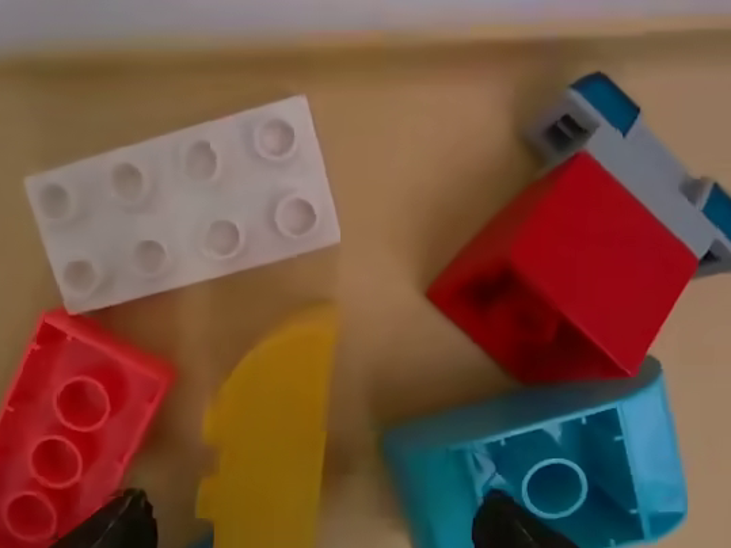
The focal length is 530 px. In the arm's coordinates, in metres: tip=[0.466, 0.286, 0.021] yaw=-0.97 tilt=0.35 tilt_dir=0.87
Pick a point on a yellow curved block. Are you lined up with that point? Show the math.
Yellow curved block: pixel (277, 460)
Going straight down, the gripper lands at: (315, 500)
Error right in the image ≈ -0.007 m
Error up in the image ≈ 0.009 m
Image right, in the arm's axes = (cos(yaw), sin(yaw)) = (cos(-0.97), sin(-0.97)) = (0.565, -0.825)
Image up, in the arm's axes = (-sin(yaw), cos(yaw)) = (0.825, 0.565)
Move = error right * image right + error up * image up = -0.007 * (0.565, -0.825) + 0.009 * (0.825, 0.565) = (0.003, 0.011) m
New position = tip + move = (0.466, 0.286) + (0.003, 0.011) = (0.469, 0.297) m
Length of the move = sqrt(0.003^2 + 0.011^2) = 0.011 m
Lined up (within 0.02 m)? 0.011 < 0.02, so yes
